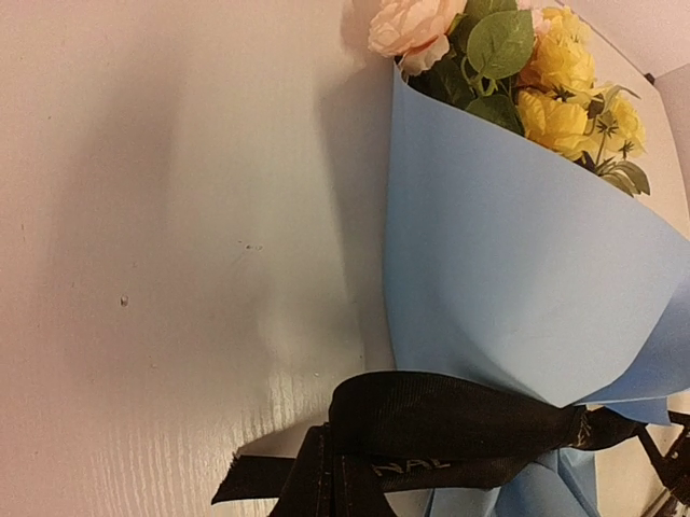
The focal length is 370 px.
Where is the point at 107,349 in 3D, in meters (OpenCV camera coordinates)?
(-0.100, 0.043, 0.136)

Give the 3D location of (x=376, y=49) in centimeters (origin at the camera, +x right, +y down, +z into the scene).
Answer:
(2.2, -10.8, 17.5)

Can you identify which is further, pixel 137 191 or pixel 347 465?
pixel 137 191

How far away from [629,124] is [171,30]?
0.371 m

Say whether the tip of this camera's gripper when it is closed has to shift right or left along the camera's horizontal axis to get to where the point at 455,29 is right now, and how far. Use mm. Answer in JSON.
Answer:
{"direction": "right", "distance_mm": 61}

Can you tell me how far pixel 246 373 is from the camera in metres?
0.158

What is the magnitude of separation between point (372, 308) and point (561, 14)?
267mm

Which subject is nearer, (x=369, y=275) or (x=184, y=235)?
(x=184, y=235)

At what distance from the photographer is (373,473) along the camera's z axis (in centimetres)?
6.8

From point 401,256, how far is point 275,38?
14.2cm

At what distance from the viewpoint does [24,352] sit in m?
0.120

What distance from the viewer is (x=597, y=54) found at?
355mm

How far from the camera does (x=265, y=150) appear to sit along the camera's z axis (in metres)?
0.175

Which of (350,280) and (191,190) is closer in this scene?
(191,190)

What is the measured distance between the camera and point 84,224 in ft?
0.454

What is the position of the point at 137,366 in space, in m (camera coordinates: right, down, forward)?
(-0.087, 0.050, 0.140)

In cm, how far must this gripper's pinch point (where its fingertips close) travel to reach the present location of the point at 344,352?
8.3

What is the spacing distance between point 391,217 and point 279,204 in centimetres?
5.4

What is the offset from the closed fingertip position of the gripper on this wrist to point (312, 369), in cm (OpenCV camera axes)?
(-1.1, 0.4, 7.5)

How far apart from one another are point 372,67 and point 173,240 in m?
0.154

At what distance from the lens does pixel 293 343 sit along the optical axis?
0.550ft

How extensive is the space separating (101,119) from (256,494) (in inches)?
7.70

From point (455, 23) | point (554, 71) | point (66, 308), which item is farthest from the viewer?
point (554, 71)

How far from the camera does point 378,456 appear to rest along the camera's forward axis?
91 millimetres

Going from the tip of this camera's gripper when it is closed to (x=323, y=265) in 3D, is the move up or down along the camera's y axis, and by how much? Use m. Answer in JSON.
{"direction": "up", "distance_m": 0.045}

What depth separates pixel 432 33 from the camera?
0.152m

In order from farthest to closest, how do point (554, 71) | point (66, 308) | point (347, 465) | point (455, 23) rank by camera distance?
point (554, 71) > point (455, 23) > point (66, 308) > point (347, 465)
